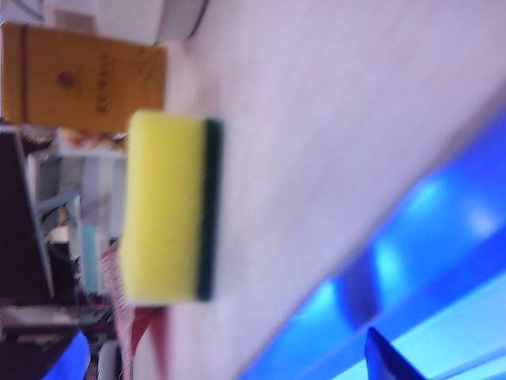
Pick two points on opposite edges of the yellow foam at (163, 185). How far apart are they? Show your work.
Actual size ≈ 7.2 cm
Opposite edges: (155, 304), (169, 115)
Size in the image = √((169 − 155)² + (304 − 115)²) = 190 px
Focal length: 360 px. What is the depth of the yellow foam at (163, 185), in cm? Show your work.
Depth = focal length × actual size / size in the image = 360 × 7.2 / 190 = 13.6 cm
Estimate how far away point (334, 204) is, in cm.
6.3
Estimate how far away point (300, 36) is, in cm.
8.0
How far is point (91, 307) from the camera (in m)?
1.13
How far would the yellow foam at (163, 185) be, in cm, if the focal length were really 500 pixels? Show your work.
Depth = focal length × actual size / size in the image = 500 × 7.2 / 190 = 18.9 cm
